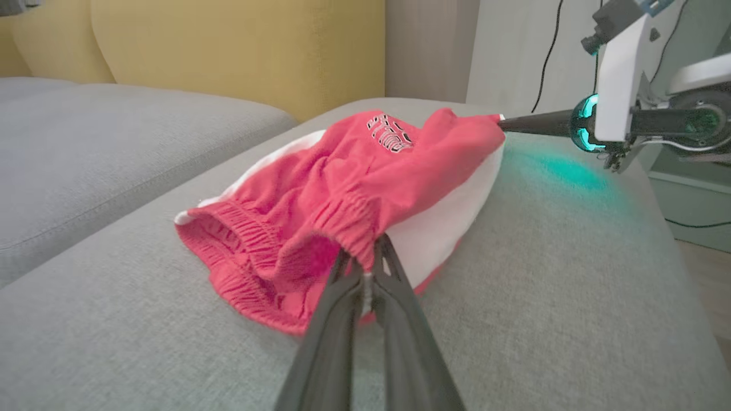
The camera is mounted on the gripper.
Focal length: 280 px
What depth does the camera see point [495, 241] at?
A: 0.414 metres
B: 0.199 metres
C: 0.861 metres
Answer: B
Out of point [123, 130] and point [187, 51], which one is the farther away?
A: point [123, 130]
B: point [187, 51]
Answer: B
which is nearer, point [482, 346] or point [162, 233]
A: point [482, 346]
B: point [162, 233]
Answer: A
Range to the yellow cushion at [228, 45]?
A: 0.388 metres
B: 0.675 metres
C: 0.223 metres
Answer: B
